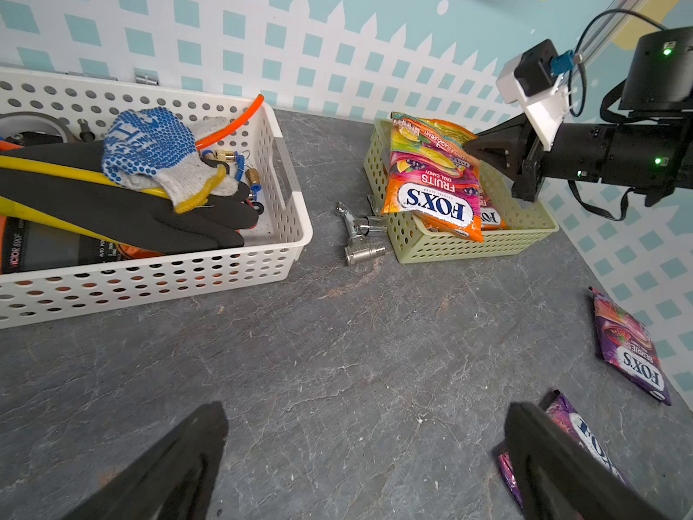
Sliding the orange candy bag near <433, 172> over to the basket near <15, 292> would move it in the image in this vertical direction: down.
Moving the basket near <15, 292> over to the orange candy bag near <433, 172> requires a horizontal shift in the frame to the right.
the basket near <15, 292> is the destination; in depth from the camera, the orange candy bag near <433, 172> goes closer
